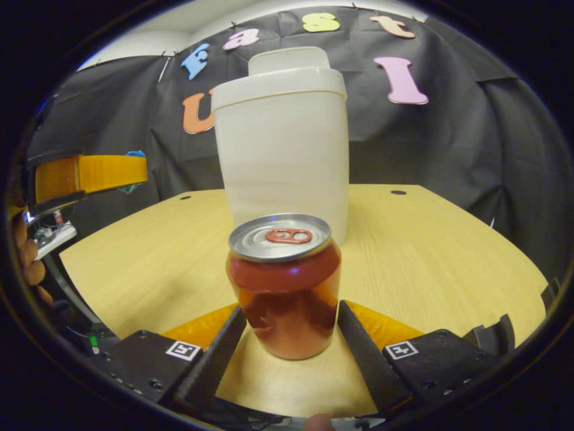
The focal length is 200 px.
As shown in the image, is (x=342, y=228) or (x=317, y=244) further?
(x=342, y=228)

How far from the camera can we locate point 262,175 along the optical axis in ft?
0.832

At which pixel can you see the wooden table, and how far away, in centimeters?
(435, 257), 20.1 centimeters

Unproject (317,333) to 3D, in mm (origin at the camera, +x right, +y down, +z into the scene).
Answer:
(19, 87, 101)

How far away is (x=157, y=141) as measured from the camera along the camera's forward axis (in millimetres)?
874

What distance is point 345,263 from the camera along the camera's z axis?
23.8 centimetres

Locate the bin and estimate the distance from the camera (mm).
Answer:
(282,144), 231 mm

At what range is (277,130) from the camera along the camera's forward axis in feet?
0.734

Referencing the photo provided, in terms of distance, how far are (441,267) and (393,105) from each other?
0.649 meters

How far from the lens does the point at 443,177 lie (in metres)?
0.538

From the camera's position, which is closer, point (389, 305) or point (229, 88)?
point (389, 305)

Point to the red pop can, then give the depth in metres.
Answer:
(284, 288), 0.083 metres

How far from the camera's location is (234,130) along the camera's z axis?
0.756 feet

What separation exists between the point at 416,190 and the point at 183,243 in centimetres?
70.9

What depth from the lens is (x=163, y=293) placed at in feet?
0.633

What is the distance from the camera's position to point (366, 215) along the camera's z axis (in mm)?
386

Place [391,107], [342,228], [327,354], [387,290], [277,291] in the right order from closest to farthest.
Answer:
1. [277,291]
2. [327,354]
3. [387,290]
4. [342,228]
5. [391,107]

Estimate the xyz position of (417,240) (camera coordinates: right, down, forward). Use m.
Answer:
(0.211, 0.044, 0.254)

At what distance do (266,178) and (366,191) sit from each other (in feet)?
1.404

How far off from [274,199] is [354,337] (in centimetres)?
21.9
